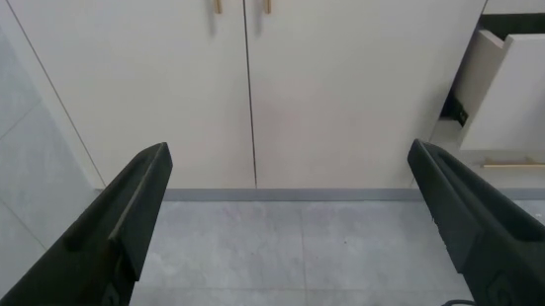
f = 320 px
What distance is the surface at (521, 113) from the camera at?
639 millimetres
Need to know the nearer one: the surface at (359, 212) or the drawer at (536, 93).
The drawer at (536, 93)
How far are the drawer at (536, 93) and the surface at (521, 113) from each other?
46 millimetres
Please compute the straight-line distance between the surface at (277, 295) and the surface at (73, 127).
627 millimetres
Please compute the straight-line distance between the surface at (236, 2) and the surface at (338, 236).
652 millimetres
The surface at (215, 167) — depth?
833 millimetres
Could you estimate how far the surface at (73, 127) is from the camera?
732 millimetres
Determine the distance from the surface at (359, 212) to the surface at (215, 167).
454 millimetres
